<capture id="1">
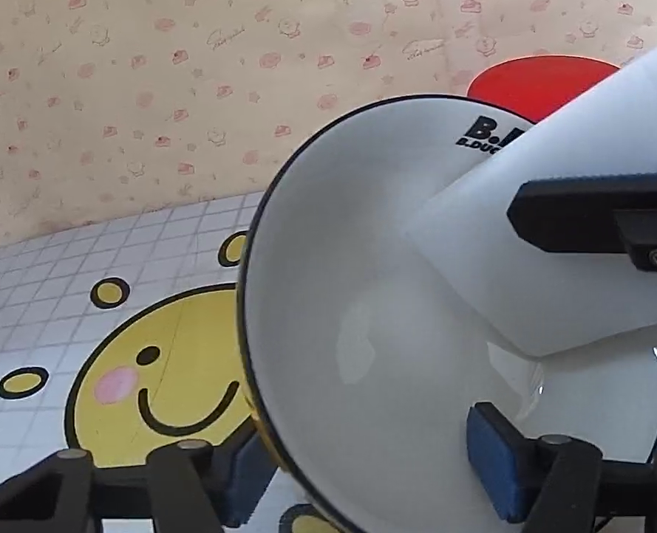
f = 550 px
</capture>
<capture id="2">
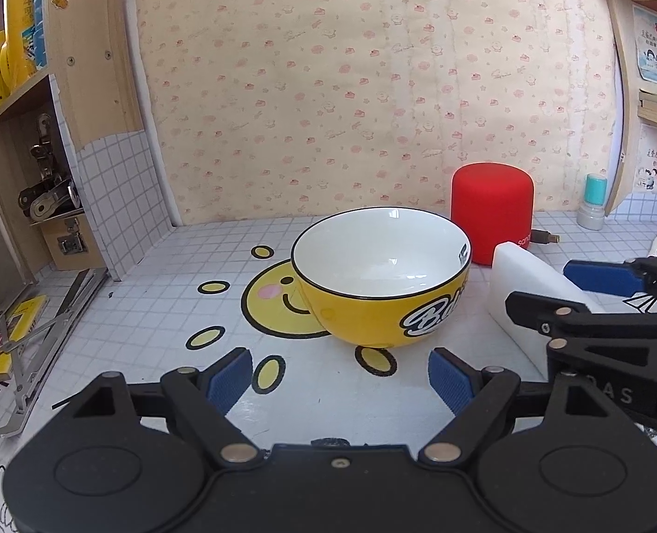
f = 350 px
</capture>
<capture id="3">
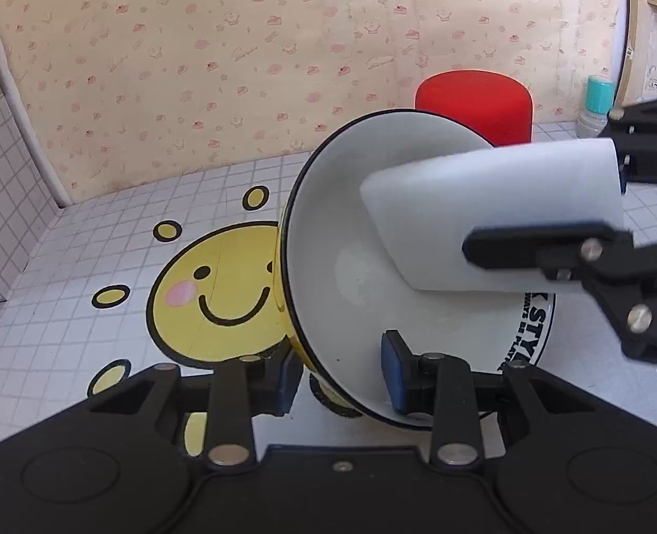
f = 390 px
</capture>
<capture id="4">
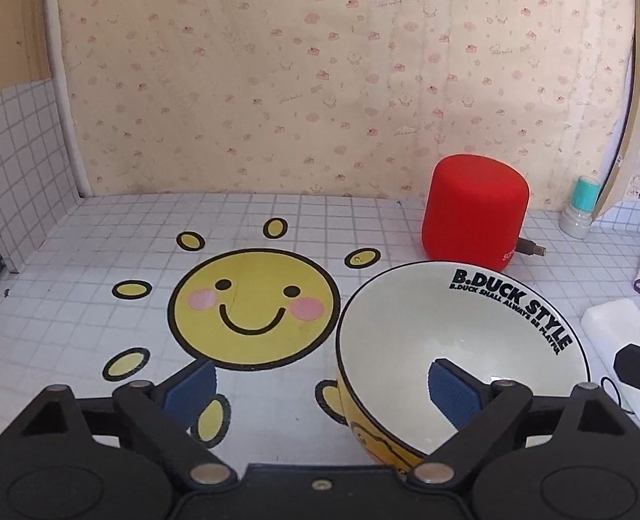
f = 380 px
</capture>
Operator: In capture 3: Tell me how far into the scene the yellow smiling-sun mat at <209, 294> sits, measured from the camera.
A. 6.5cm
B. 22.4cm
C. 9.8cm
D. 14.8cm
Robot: B.
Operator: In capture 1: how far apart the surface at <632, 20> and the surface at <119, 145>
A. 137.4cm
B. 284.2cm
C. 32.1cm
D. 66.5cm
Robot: C.
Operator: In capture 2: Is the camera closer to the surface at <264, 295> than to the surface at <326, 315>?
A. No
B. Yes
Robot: A.
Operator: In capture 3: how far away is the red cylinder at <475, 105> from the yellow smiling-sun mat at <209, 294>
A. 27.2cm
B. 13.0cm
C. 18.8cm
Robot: C.
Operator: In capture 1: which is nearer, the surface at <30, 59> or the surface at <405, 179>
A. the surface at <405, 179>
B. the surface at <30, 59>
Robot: A.
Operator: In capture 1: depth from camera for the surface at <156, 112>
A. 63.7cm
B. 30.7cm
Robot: B.
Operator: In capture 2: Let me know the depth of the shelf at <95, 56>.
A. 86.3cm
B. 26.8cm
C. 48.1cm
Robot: B.
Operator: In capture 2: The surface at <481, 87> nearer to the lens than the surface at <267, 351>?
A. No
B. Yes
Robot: A.
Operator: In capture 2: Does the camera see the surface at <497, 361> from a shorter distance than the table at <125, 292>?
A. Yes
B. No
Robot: A.
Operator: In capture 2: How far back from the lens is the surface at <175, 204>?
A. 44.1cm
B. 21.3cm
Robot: A.
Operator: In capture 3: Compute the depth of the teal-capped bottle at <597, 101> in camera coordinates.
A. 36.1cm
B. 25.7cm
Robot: B.
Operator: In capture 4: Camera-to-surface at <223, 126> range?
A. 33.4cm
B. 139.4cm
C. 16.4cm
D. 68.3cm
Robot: A.
